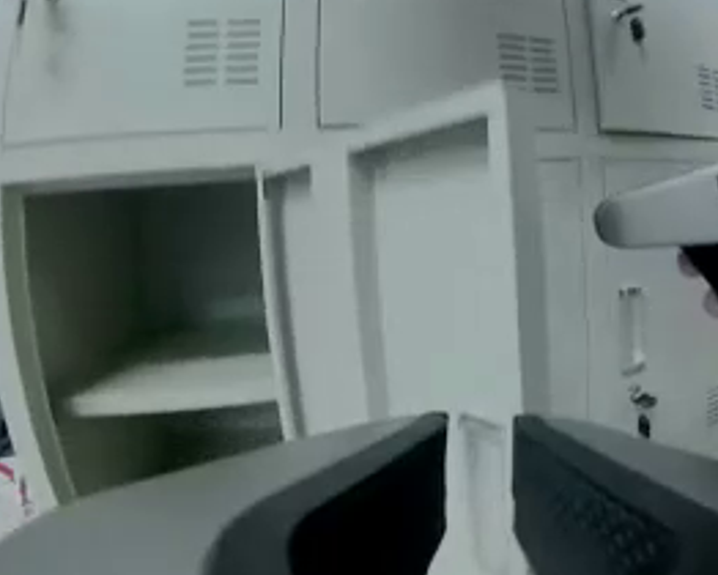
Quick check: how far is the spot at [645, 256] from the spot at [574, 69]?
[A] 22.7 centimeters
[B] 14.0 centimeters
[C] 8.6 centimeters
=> [A] 22.7 centimeters
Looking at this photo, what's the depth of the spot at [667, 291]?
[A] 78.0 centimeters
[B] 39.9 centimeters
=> [B] 39.9 centimeters
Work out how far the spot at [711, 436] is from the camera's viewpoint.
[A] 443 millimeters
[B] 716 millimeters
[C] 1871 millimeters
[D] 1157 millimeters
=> [A] 443 millimeters
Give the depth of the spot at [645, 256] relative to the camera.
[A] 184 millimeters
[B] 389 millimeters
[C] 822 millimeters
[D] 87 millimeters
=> [B] 389 millimeters
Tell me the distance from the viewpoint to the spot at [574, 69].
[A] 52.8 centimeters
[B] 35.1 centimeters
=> [B] 35.1 centimeters
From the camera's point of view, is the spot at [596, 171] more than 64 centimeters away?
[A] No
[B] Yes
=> [A] No
